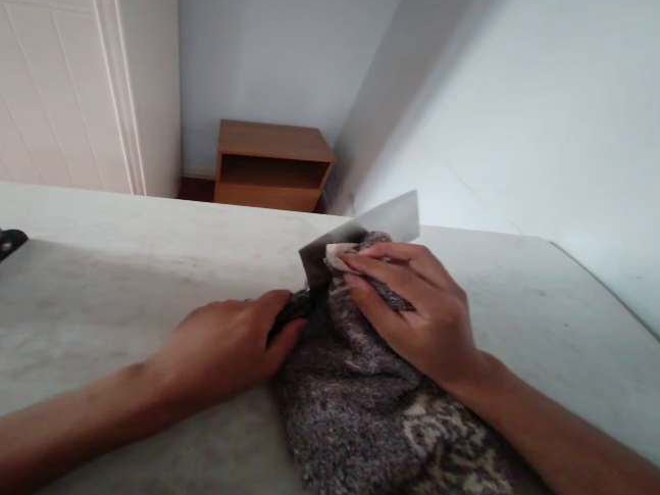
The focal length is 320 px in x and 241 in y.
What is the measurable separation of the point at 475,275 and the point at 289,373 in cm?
30.0

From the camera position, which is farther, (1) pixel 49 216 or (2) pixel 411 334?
(1) pixel 49 216

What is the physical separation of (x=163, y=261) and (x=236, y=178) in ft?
3.312

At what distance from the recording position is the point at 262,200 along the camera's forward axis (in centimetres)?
135.7

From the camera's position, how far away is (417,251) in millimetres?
256

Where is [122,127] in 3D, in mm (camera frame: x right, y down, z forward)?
(-538, -413, 700)

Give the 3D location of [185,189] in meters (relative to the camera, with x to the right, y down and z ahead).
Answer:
(-0.871, -0.463, 1.771)

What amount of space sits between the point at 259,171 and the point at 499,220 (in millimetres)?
880

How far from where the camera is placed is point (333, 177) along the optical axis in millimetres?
1549

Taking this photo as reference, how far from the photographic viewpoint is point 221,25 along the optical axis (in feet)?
3.570

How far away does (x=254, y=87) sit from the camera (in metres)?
1.304

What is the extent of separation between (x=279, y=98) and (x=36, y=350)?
1.526 metres

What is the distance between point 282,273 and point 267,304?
0.119m

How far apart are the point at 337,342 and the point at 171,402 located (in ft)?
0.438

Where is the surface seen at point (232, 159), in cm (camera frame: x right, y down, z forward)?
(-38.5, -46.2, 117.3)

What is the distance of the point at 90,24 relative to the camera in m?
0.484

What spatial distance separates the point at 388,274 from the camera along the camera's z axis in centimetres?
24.6

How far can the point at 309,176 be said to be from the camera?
1.303 meters

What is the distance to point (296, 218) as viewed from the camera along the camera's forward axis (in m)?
0.449
